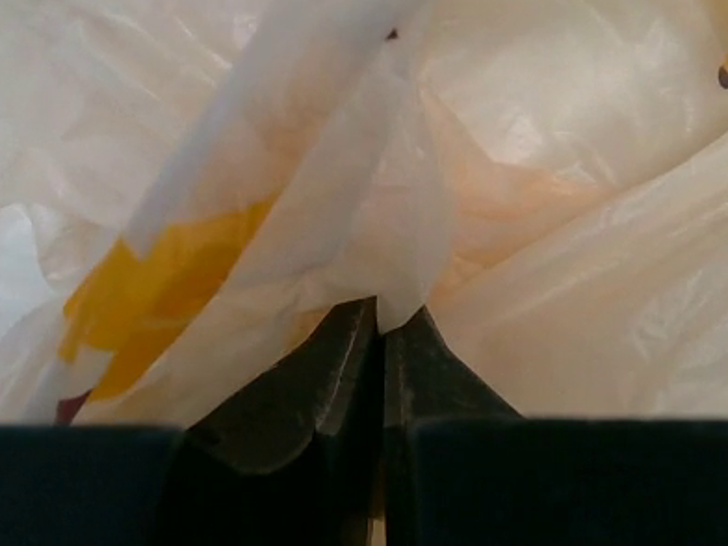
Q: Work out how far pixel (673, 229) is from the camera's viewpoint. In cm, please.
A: 18.0
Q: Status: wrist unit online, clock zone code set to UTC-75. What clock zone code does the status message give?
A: The clock zone code is UTC-75.
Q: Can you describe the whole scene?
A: Thin, wrinkled, whitish plastic fills most of the view, with a yellow-orange printed patch on the left and a faint peach tint near the middle. Dark gripper jaws reach up from the bottom edge, and a fold of the plastic hangs over their tips.
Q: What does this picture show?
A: It is a close-up of dark gripper jaws against crumpled, whitish, see-through plastic with a yellow-orange patch.
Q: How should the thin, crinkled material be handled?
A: Pinch a loose fold gently and lift slowly, since thin material like this could tear or snag.
